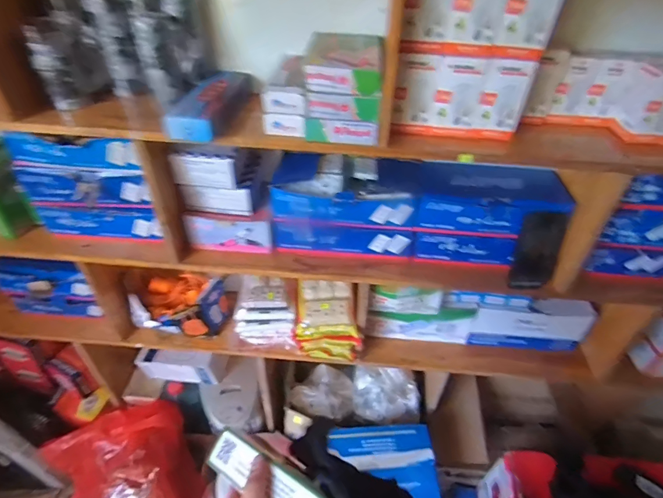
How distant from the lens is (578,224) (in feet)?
2.448

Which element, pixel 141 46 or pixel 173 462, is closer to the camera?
pixel 141 46

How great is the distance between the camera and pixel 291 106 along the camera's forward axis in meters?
0.604

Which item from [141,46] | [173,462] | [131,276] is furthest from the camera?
[173,462]

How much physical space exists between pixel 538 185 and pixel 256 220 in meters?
0.562

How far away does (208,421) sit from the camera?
1.207 meters

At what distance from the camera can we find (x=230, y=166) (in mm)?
736

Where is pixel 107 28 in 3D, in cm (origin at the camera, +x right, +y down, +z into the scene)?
(-38.3, -37.8, 67.9)

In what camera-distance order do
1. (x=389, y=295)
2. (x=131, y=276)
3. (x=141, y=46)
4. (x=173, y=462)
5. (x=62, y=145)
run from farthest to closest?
(x=173, y=462) > (x=131, y=276) > (x=389, y=295) > (x=62, y=145) > (x=141, y=46)

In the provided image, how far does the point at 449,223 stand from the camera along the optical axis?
0.784m

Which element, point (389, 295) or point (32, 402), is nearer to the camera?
point (389, 295)

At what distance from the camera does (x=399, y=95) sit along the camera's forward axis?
0.606 meters

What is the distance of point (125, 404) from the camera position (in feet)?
4.158

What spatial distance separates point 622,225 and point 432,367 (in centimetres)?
56.7

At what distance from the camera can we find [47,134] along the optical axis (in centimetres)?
68.9

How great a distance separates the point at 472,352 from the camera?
1050mm

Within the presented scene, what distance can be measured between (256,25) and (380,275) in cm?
82.3

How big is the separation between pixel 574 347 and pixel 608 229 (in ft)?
1.307

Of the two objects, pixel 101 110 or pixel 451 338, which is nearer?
pixel 101 110

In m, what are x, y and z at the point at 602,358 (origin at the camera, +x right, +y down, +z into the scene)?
(0.689, 0.277, 1.002)

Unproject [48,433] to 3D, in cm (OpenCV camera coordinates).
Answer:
(-87.3, 56.6, 126.3)

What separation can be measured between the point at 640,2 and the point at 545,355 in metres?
0.800

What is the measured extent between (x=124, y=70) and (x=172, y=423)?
39.40 inches
